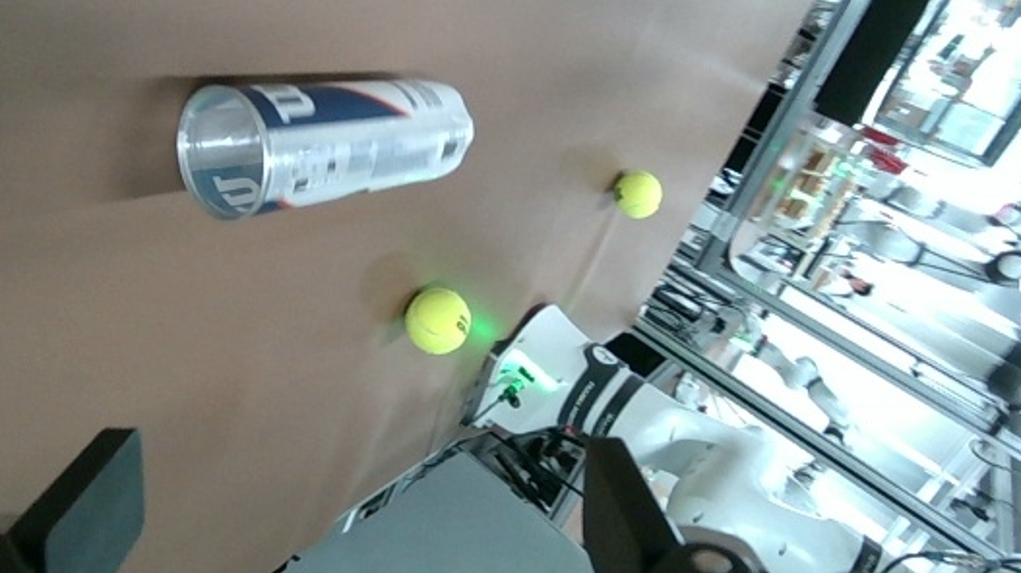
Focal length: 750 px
Q: Suppose one were moved onto the camera's line of sight to the other, both keeping their distances. Which of the can at column 274, row 146 or the ball at column 436, row 316 would be blocked?
[A] the can [B] the ball
A: B
Q: In the image, which direction should the ball at column 436, row 316 be nudged to increase its distance from the can at column 274, row 146, left or right?
[A] right [B] left
A: A
Q: In the camera image, is it false that the ball at column 436, row 316 isn't on the can at column 274, row 146's right?
[A] no [B] yes
A: B
Q: In a re-render with exponential distance fog, which would show weaker contrast, the can at column 274, row 146 or the ball at column 436, row 316?
[A] the ball [B] the can
A: A
